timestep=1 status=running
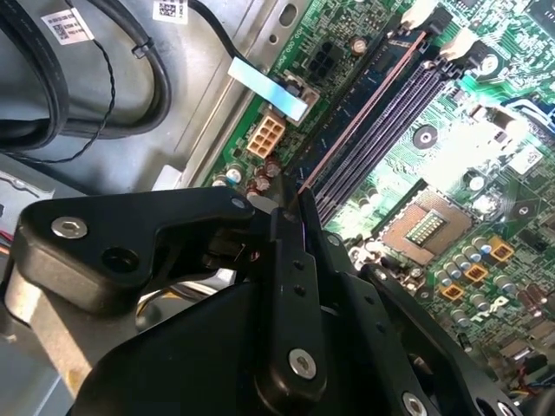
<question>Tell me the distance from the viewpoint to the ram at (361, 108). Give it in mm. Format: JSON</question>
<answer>{"result_mm": 145}</answer>
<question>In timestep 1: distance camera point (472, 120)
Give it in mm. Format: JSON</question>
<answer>{"result_mm": 162}</answer>
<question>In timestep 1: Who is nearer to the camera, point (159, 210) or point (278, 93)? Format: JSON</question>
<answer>{"result": "point (159, 210)"}</answer>
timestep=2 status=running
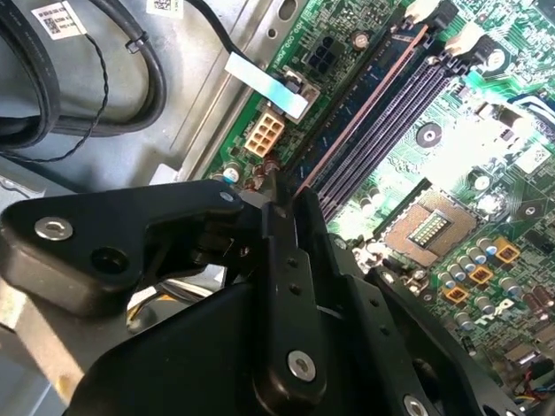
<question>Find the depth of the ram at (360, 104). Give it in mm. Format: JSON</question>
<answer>{"result_mm": 127}</answer>
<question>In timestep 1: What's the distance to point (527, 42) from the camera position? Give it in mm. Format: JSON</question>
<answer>{"result_mm": 145}</answer>
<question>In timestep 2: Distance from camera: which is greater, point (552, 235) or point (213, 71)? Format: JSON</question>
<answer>{"result": "point (552, 235)"}</answer>
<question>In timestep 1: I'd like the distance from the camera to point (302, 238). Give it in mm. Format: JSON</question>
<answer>{"result_mm": 113}</answer>
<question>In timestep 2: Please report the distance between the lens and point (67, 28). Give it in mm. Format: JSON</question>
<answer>{"result_mm": 150}</answer>
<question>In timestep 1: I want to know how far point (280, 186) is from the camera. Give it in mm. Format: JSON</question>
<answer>{"result_mm": 149}</answer>
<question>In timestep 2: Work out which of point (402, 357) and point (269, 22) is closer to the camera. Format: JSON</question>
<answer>{"result": "point (402, 357)"}</answer>
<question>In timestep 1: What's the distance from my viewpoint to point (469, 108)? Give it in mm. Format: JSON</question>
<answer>{"result_mm": 159}</answer>
